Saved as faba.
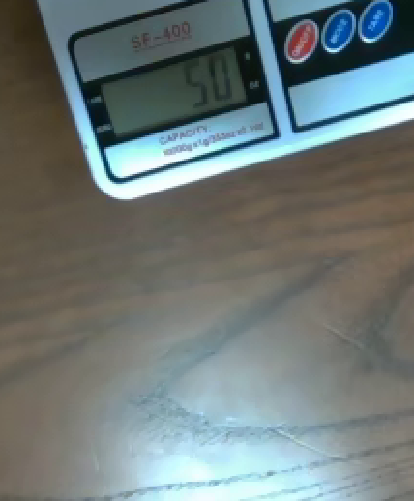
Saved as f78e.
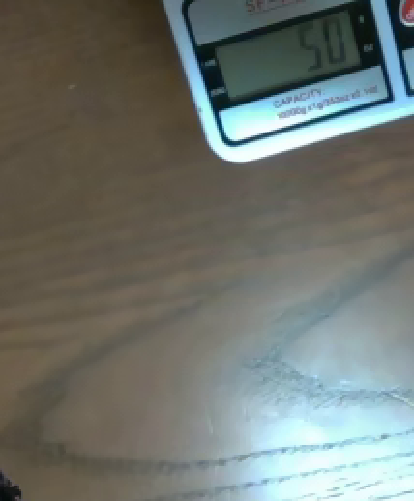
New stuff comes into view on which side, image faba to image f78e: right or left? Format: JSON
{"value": "left"}
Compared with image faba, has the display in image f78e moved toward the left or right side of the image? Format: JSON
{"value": "right"}
